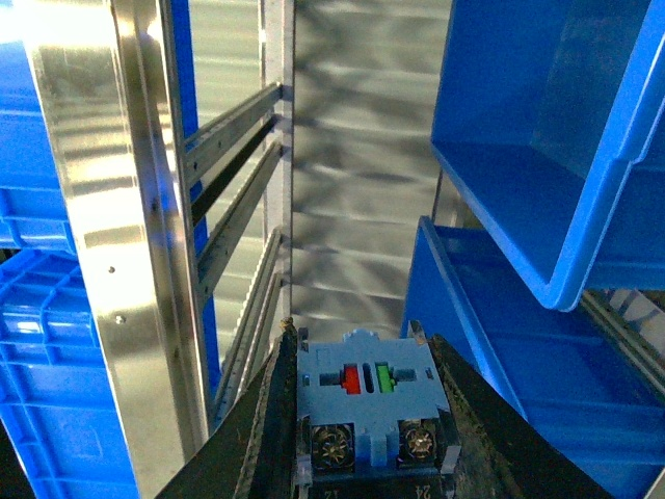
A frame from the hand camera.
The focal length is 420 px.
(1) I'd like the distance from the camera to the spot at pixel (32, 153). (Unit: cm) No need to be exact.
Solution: roughly 31 centimetres
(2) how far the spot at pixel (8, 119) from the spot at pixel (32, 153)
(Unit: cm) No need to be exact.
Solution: roughly 3 centimetres
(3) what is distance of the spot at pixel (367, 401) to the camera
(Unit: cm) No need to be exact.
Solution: roughly 8 centimetres
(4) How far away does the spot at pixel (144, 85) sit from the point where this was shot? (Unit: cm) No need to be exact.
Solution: roughly 29 centimetres
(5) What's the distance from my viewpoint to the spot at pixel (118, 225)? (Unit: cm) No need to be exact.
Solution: roughly 33 centimetres
